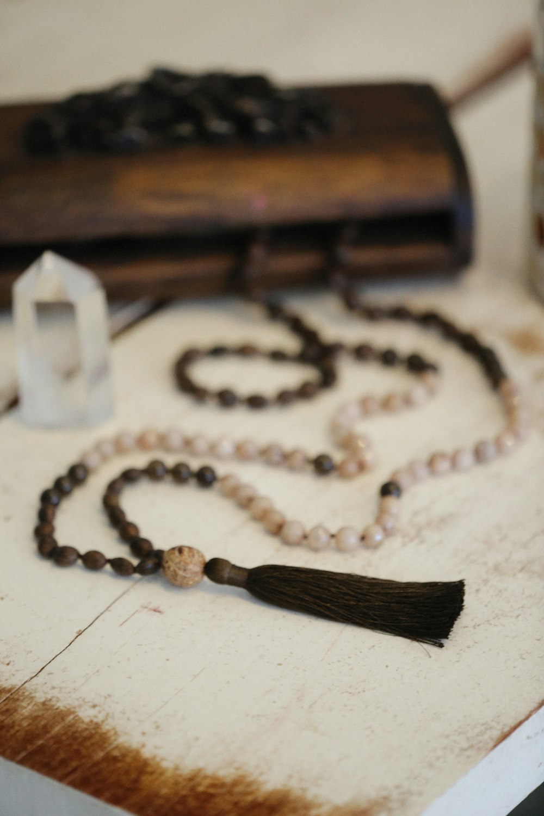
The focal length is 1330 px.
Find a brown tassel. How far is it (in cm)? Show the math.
Position in the image: (351, 597)
Edge pixels: (205, 570), (457, 617)
Size in the image = sqrt((457 - 205)^2 + (617 - 570)^2) = 256 px
Real size: about 8.9 cm
Distance = focal length * real size / size in the image = 1330 * 8.9 / 256 = 46.2 cm
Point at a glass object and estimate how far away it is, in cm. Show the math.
Position in the image: (62, 344)
Edge pixels: (54, 253), (68, 426)
Size in the image = sqrt((68 - 54)^2 + (426 - 253)^2) = 174 px
Real size: about 7.1 cm
Distance = focal length * real size / size in the image = 1330 * 7.1 / 174 = 54.3 cm
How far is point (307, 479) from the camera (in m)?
0.530
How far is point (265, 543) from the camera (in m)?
0.496
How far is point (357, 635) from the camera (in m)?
0.454
